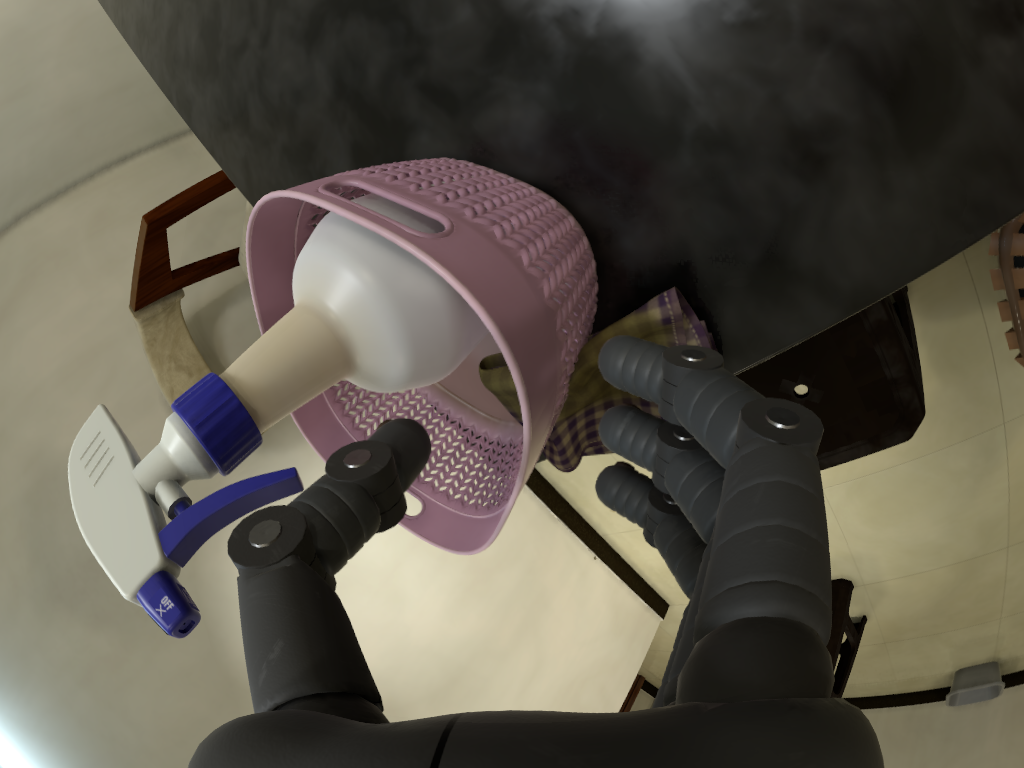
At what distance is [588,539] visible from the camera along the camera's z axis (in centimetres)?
173.7

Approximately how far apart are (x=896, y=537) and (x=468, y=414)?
149.8cm

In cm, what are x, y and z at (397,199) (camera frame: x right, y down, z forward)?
(-4.1, -6.7, 14.3)

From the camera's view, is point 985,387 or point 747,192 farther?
point 985,387

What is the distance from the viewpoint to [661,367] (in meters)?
0.10

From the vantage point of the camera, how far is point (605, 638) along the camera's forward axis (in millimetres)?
1604

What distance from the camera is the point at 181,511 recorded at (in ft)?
0.34

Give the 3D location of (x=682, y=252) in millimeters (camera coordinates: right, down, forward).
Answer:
(81, -63, 188)

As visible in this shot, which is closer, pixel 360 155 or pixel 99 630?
pixel 360 155

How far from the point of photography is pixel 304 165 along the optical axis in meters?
0.28

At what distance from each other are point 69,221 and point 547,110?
1873 mm

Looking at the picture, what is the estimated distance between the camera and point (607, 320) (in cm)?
23.5

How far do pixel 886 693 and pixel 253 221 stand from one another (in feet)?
10.80

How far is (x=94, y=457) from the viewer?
0.10 metres

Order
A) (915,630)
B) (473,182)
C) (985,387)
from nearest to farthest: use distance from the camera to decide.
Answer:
(473,182), (985,387), (915,630)

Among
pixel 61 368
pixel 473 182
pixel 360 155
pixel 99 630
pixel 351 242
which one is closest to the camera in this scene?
pixel 351 242

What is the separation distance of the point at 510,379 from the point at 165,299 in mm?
1222

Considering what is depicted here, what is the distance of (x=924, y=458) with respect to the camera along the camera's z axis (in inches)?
30.73

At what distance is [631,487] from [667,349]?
0.05 m

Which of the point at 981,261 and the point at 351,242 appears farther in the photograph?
the point at 981,261

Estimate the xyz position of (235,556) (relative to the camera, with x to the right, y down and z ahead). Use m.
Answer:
(-0.061, 0.038, 0.076)

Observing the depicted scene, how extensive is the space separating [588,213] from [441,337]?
0.10 meters

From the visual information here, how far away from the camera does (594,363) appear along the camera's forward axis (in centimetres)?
19.2
